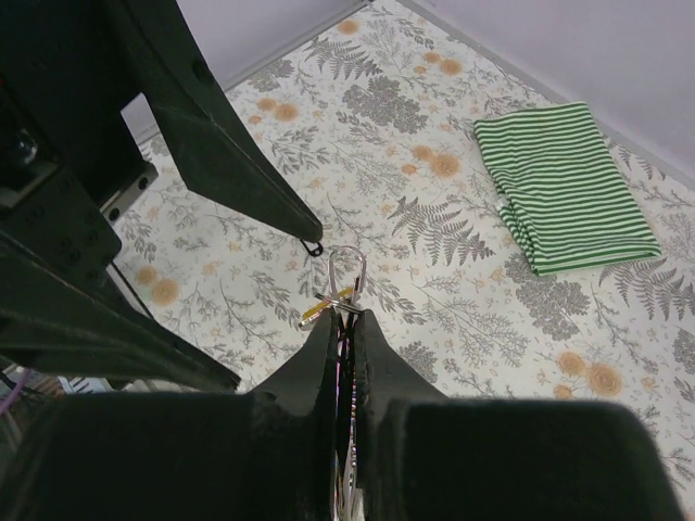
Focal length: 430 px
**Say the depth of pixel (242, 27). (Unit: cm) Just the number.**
75.3

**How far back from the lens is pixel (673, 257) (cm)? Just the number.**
58.2

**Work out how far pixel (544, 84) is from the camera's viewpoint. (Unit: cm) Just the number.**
72.8

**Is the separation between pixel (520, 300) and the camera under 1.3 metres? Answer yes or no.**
Yes

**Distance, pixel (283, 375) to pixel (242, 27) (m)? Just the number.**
0.821

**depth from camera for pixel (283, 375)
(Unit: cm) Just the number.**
8.9

